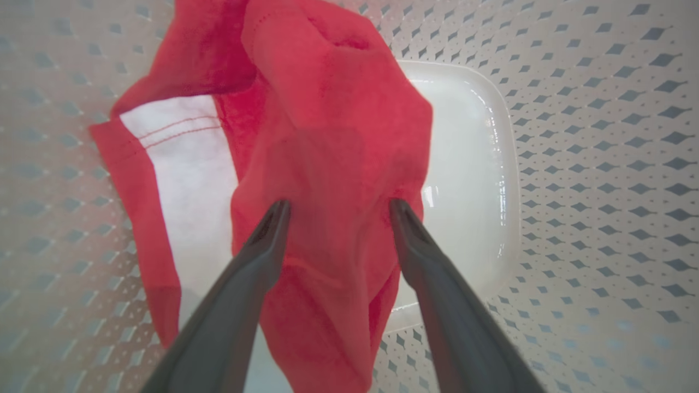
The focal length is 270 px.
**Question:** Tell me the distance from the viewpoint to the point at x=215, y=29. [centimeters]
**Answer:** 11.8 centimeters

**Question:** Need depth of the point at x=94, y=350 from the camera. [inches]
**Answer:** 3.8 inches

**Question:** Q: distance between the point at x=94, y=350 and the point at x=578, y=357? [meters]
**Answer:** 0.232 meters

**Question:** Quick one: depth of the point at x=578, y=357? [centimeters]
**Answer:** 13.9 centimeters

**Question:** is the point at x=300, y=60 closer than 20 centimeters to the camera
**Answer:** Yep

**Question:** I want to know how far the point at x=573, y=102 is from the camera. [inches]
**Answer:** 6.3 inches

